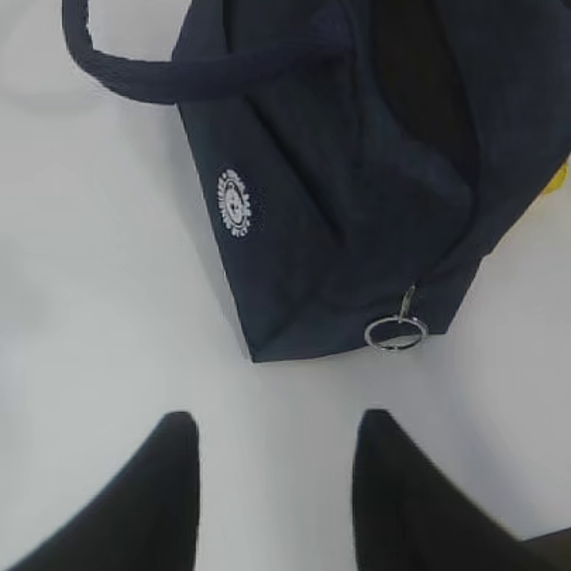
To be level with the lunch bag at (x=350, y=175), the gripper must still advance 13.6 cm.
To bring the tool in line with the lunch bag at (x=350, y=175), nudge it right.
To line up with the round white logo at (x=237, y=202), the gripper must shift left.
